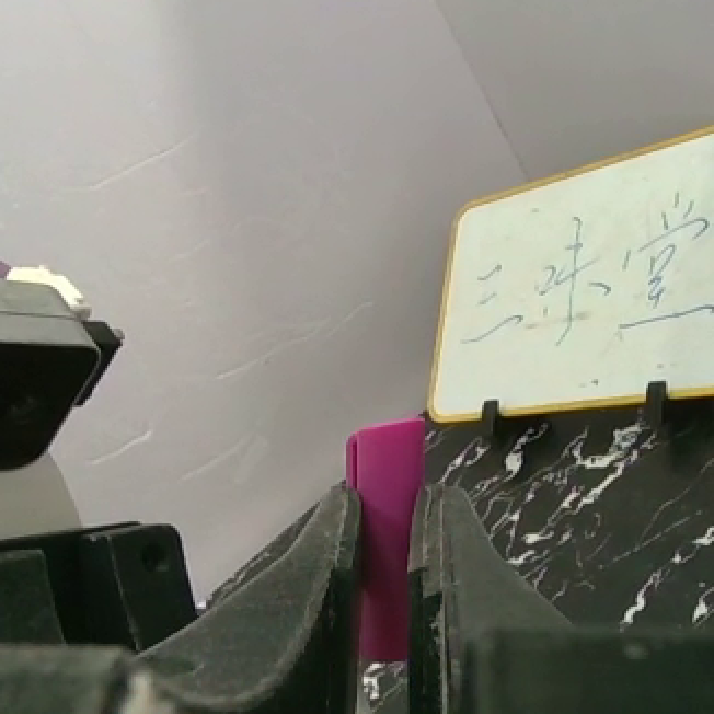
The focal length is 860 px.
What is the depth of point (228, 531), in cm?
78.8
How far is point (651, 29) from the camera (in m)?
0.65
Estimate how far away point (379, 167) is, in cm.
80.5
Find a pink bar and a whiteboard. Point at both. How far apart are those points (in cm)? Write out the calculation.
Pink bar: pixel (382, 452), depth ≈ 14.4 cm
Whiteboard: pixel (609, 277), depth ≈ 65.9 cm
Gap across the image ≈ 17.3 cm
Depth gap = 65.9 − 14.4 = 51.5 cm
Distance = √(gap across the image² + depth gap²) = √(17.3² + 51.5²) = 54.3 cm
